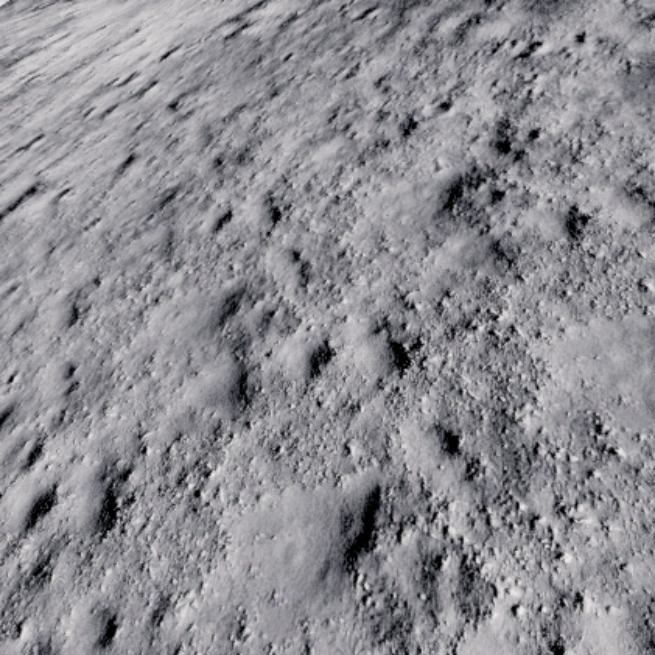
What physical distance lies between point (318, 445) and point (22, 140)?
15038 millimetres

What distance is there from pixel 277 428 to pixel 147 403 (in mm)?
2068

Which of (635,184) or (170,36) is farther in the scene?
(170,36)

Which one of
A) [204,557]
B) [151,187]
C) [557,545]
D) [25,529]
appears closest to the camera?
[557,545]

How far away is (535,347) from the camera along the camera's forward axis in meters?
6.26

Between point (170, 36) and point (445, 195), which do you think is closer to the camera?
point (445, 195)

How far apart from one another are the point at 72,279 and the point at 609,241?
353 inches

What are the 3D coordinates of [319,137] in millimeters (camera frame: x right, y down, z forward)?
(-227, -4027, 10864)

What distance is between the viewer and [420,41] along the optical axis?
1293 cm

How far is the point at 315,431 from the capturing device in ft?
19.7

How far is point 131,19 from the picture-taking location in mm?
22750

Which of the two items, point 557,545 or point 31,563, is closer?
point 557,545

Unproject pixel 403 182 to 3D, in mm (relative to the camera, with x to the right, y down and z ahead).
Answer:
(1285, -2529, 9124)

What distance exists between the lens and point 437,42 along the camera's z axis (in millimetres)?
12649

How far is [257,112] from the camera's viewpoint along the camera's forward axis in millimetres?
12391

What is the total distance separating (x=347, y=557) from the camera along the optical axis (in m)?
4.91

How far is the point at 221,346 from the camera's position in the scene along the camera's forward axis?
23.9 ft

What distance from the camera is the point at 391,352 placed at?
6.63 m

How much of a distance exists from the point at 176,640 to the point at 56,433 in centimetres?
359

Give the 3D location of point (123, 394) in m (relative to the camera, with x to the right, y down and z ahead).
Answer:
(-3.03, 1.00, 7.02)

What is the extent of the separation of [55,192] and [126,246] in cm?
412

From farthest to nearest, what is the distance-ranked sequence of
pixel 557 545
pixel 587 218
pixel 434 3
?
pixel 434 3 > pixel 587 218 > pixel 557 545

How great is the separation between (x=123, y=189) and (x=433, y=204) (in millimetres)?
7164
